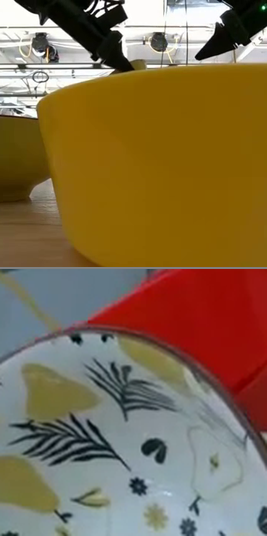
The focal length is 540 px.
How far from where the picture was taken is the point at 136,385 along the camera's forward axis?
14.0 centimetres

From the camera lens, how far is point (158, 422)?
5.75 inches

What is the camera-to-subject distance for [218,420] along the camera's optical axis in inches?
4.85

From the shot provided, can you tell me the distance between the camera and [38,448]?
0.529ft

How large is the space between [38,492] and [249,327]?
0.10 metres

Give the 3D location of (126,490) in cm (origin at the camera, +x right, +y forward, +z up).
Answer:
(-0.2, 15.7, -2.5)

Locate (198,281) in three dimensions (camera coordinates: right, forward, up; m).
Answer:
(0.024, 0.196, 0.043)

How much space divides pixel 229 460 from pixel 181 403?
0.74 inches

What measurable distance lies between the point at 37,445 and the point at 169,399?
44 mm

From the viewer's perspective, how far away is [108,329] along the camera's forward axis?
0.13 meters

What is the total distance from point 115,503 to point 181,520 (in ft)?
0.07

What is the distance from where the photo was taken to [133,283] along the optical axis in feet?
8.41

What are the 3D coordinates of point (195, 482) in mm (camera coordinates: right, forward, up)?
(17, 145, -21)

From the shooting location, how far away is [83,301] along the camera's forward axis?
270.0 cm

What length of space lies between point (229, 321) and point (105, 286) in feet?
8.33

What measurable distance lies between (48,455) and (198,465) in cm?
4.5

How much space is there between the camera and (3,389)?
15.4 cm

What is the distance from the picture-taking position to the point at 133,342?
0.423ft
